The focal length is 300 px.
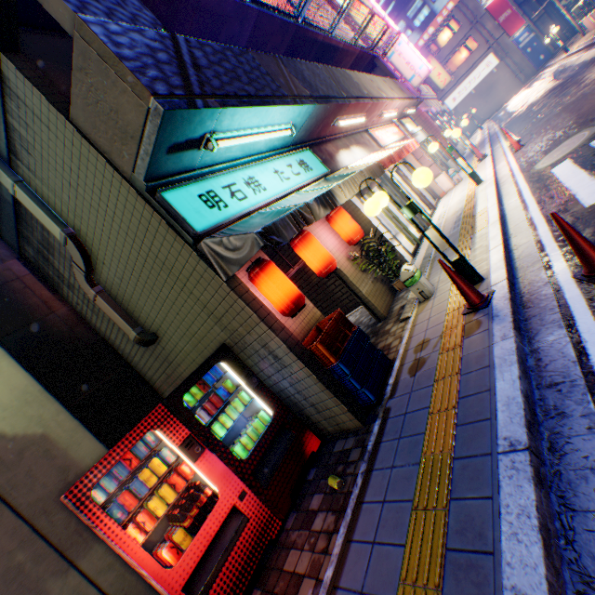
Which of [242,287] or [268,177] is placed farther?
[268,177]

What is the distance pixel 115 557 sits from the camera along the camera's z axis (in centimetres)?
331

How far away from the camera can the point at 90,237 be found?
4.79 m

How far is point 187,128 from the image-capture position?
3.49 meters

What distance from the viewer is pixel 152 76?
3.13 metres

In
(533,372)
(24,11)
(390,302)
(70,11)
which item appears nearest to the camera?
(533,372)

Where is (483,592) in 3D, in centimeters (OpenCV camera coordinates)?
(107, 169, 171)

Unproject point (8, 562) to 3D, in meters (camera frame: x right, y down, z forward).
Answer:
(-2.80, 2.58, 2.89)

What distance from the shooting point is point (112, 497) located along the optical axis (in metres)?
3.38

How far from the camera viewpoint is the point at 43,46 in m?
4.26

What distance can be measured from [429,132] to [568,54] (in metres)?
14.2

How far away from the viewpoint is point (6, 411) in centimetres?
338

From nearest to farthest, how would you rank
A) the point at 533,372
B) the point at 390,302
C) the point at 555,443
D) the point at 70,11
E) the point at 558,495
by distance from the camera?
the point at 558,495
the point at 555,443
the point at 533,372
the point at 70,11
the point at 390,302

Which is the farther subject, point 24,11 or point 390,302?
point 390,302

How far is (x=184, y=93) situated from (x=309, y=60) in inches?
380

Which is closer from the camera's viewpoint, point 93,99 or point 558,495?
point 558,495

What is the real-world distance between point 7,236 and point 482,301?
8.98 m

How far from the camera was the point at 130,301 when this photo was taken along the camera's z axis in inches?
206

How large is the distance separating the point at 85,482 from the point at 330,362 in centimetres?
293

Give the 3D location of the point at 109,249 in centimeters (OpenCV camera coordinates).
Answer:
(-298, -76, 471)

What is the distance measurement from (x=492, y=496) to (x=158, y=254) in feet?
14.4

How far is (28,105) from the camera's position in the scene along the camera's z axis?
388cm

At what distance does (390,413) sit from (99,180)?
16.0 feet
